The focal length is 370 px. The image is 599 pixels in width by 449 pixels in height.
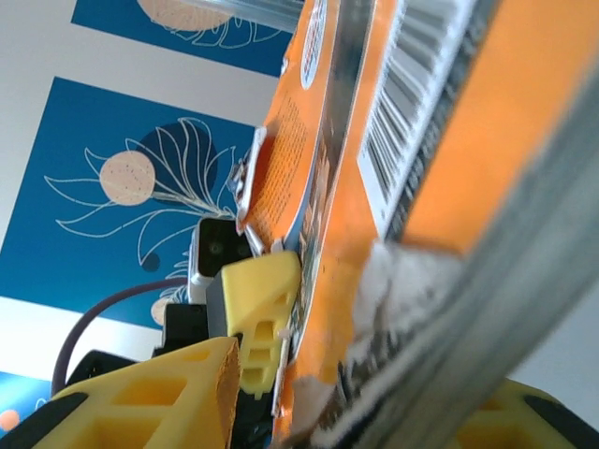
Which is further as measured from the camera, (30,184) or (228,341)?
(30,184)

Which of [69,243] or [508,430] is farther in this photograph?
[69,243]

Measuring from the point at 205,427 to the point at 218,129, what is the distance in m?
0.678

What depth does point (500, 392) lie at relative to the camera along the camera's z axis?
0.210ft

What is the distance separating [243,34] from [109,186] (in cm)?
39.0

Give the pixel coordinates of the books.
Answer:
[318, 168]

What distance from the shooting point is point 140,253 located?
0.669 meters

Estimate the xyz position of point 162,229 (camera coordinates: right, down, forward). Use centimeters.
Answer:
(-24.7, 1.2, 67.5)

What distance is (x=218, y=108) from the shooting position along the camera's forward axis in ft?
2.299

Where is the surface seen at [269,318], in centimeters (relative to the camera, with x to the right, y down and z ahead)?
(-1.1, 3.8, 14.5)

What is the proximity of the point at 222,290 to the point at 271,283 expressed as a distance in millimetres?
28

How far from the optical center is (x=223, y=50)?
708 mm

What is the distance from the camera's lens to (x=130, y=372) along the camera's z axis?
0.237 ft

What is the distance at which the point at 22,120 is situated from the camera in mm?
662

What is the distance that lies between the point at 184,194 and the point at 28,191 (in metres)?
0.277

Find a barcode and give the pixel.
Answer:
(426, 104)

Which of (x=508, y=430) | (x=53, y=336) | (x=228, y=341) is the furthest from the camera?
(x=53, y=336)

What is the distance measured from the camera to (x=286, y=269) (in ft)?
0.475

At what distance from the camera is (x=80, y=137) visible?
0.670 metres
